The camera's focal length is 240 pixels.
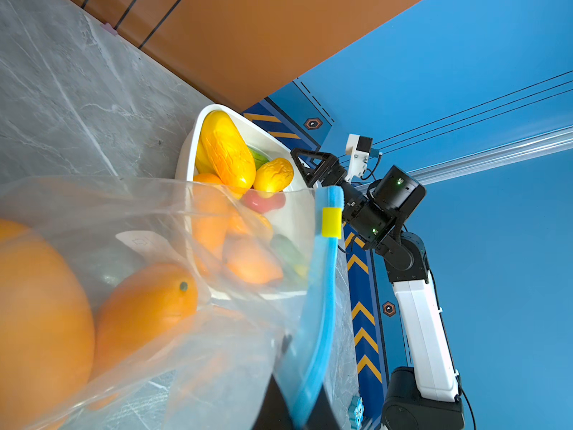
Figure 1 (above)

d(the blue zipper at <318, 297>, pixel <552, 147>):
93.5 cm
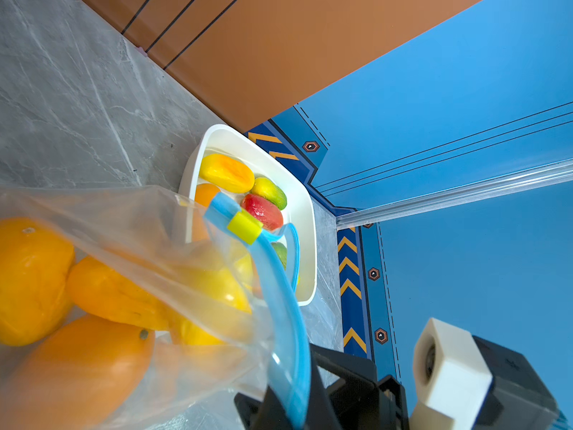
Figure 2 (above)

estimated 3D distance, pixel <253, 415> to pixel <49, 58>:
43.3 cm
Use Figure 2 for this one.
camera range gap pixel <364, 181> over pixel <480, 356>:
68.1 cm
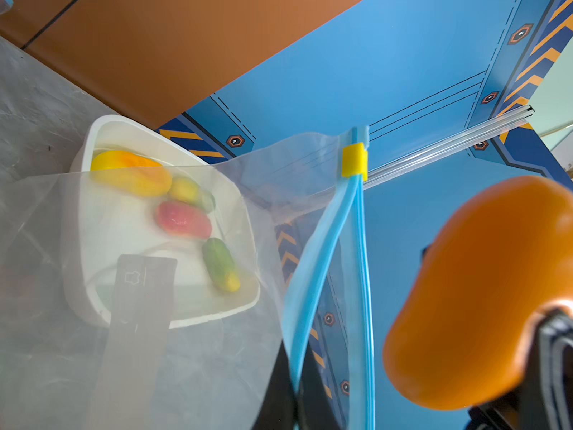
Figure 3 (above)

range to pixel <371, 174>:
89.2 cm
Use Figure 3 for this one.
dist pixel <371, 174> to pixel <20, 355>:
91.0 cm
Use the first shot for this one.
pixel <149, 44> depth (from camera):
39.2 cm
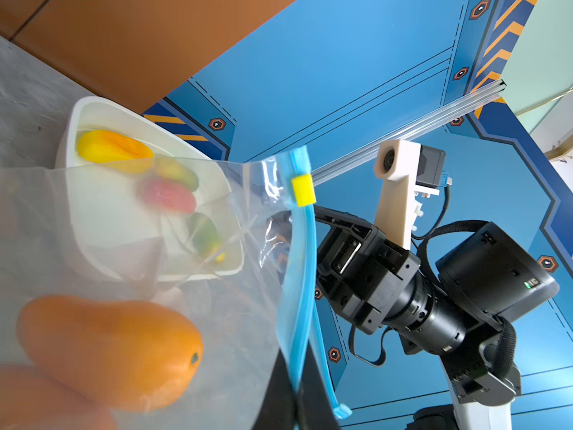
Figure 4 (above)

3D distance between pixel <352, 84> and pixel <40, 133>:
64.3 cm
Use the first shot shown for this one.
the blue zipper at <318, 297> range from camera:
9.4 cm
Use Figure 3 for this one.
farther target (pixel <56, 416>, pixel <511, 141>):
pixel <511, 141>
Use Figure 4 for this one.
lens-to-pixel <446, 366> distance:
23.2 cm
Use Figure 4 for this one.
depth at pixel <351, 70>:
60.2 cm
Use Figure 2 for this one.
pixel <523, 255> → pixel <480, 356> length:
82.3 cm
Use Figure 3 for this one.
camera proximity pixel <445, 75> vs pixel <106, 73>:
pixel <106, 73>
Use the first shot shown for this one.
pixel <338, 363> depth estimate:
68.4 cm
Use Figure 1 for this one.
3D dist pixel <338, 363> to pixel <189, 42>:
78.0 cm
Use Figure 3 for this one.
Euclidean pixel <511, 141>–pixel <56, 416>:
116.8 cm
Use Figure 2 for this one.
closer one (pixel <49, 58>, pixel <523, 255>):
pixel <49, 58>
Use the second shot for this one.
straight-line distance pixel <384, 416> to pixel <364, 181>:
70.4 cm
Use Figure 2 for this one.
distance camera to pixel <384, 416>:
14.9 cm
